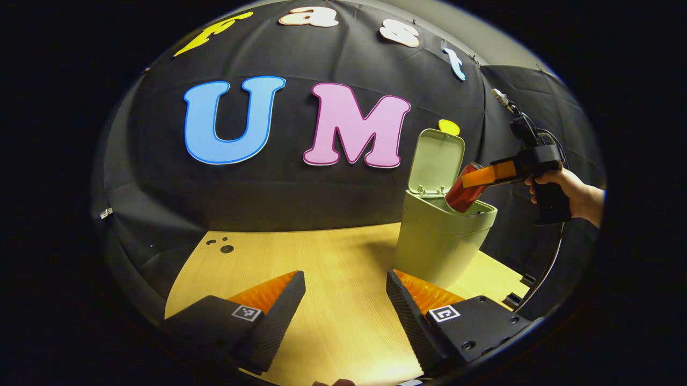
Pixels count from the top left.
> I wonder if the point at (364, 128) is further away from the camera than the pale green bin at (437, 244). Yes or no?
yes
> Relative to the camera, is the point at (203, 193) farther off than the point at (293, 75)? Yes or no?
yes
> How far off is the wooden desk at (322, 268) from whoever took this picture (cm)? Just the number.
47.2
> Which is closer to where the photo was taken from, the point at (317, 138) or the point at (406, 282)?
point at (406, 282)
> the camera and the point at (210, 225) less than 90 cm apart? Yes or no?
yes
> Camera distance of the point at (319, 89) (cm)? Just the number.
41.0
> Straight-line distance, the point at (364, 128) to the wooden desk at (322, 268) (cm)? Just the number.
51.0
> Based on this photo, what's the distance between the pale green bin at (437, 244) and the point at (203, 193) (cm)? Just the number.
69.1
